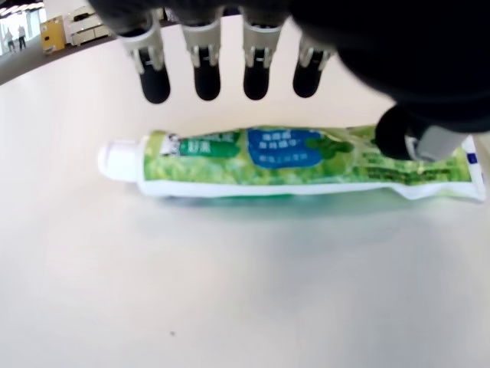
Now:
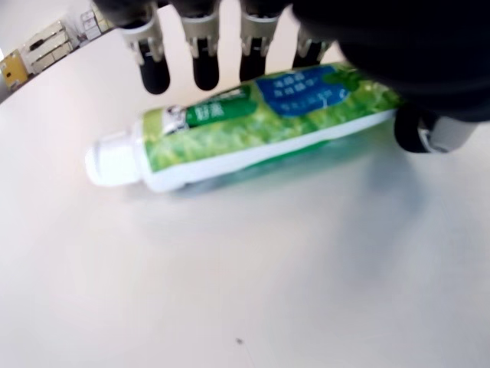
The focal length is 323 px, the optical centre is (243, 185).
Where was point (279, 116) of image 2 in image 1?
[254, 164]
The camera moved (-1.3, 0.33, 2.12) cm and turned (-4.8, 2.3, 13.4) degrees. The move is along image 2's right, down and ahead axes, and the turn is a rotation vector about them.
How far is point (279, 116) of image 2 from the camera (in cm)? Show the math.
In image 1: (254, 164)
Lens distortion: small
Without the rotation = (254, 164) rotated by (4.8, -2.3, -13.4) degrees = (233, 136)
Parallax in x = 233 - 279 = -46 px
Pixels from centre = 233 - 243 = -10 px
Depth = (focal length * move right - pixels from centre * move ahead) / parallax = (323 * (-1.3) - (-10) * 2.12) / (-46) = (-419.9 - (-21.2)) / (-46) = -398.7 / (-46) = 8.7 cm
